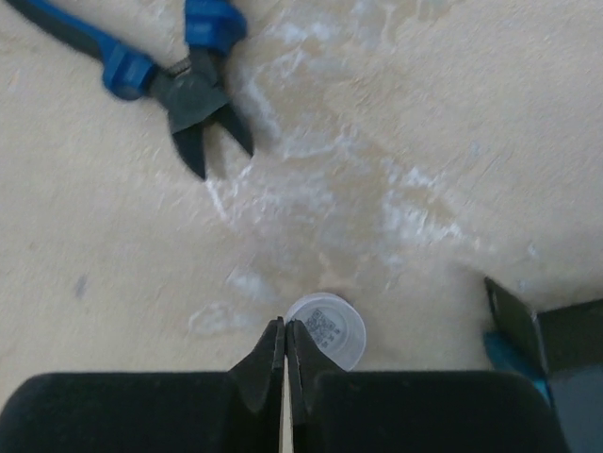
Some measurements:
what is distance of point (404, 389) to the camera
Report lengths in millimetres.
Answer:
Approximately 33 mm.
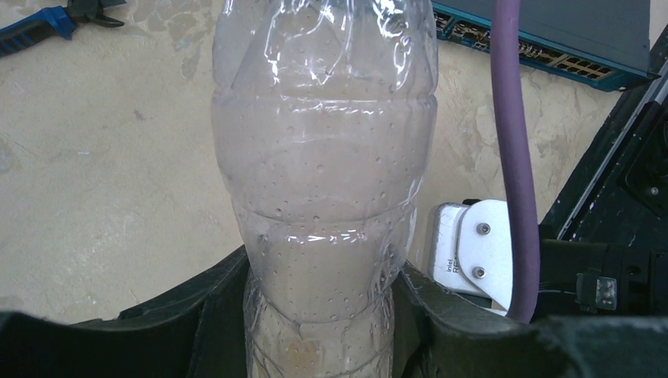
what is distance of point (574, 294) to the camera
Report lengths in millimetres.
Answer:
Approximately 185 mm.
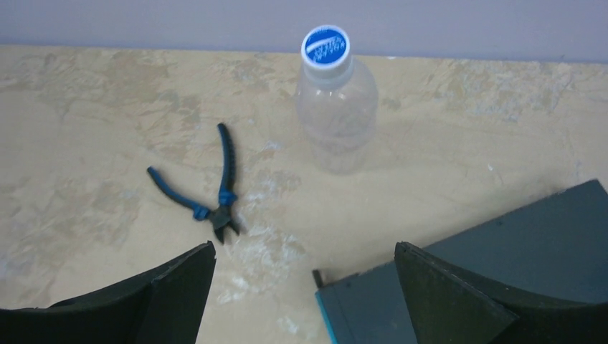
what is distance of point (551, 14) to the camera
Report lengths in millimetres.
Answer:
Approximately 321 mm.
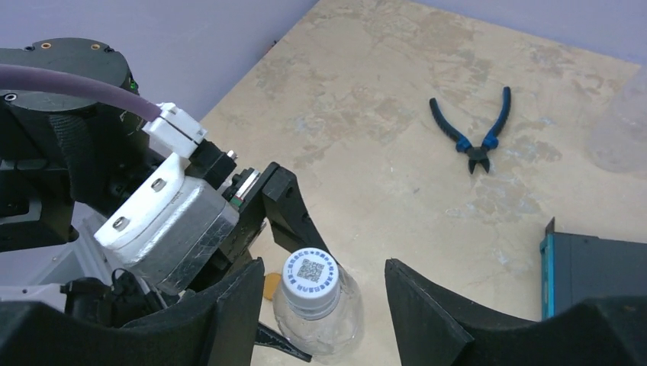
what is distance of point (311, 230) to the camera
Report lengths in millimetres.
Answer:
Approximately 235 mm.
